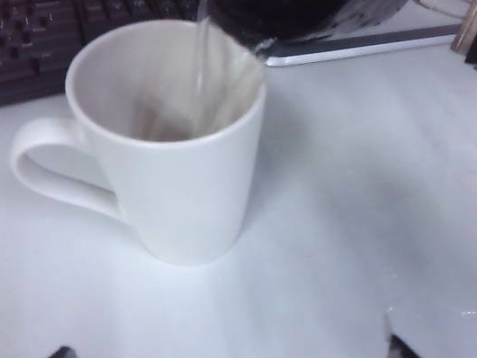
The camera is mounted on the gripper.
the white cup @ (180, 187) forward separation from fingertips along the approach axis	0.09m
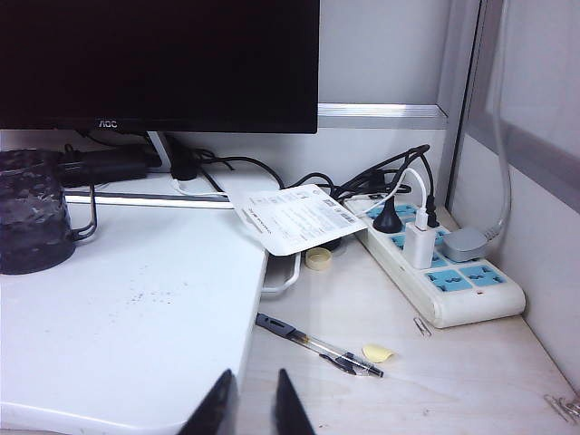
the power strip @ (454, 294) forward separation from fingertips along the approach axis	0.23m
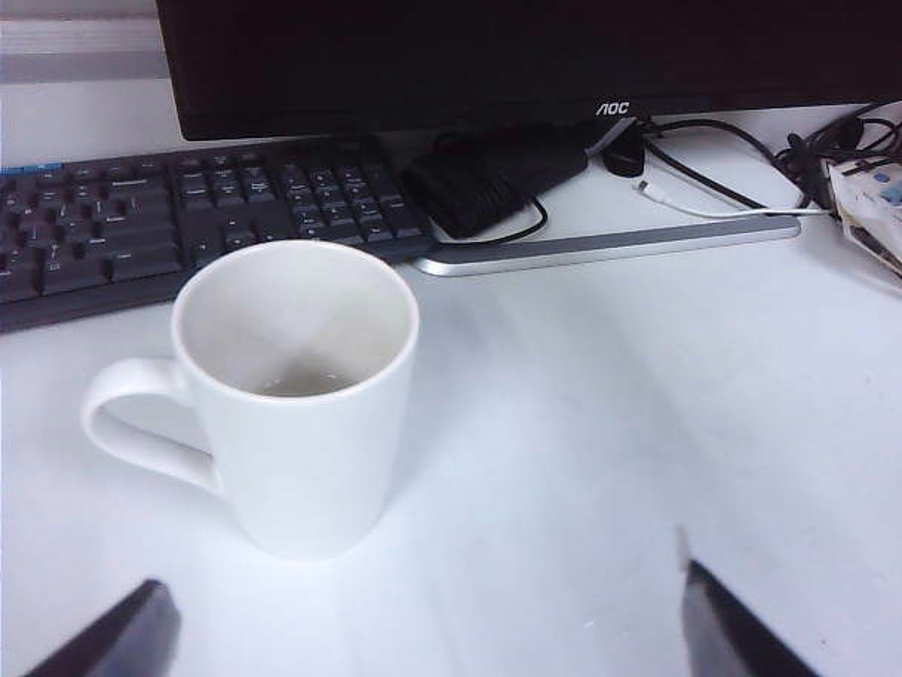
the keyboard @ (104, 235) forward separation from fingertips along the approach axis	0.30m
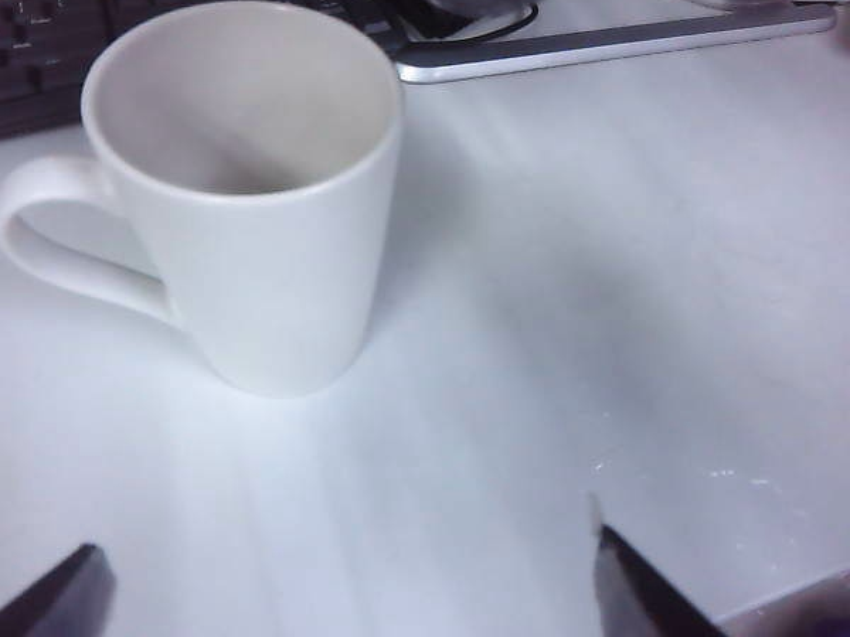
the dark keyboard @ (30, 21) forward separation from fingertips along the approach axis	0.30m
